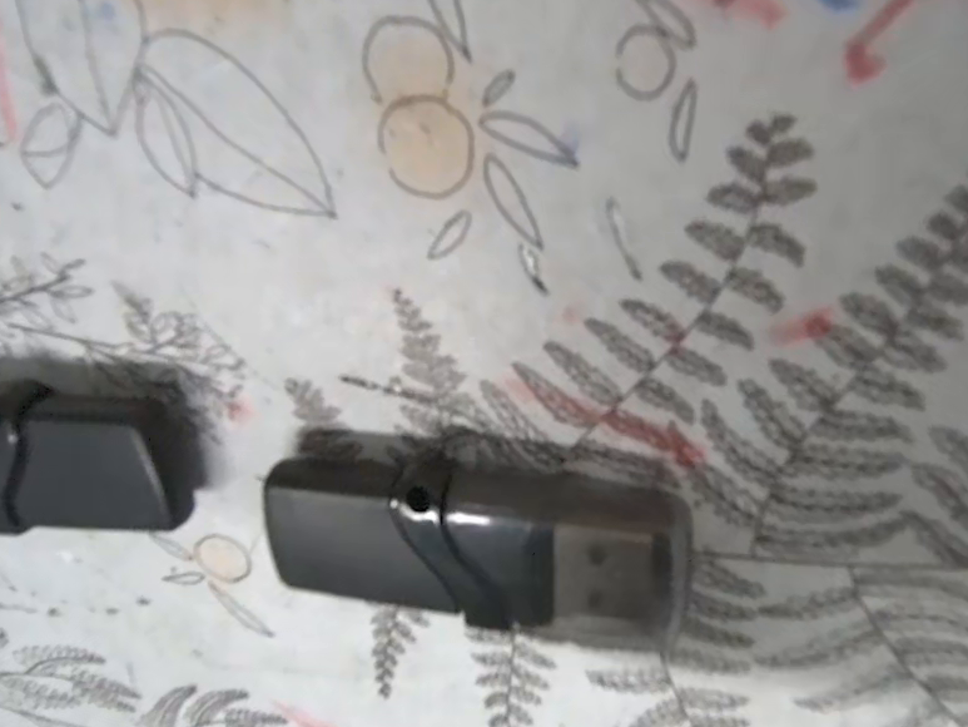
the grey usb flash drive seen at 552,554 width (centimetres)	1.8
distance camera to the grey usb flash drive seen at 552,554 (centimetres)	10.2
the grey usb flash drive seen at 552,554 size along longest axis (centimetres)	5.4
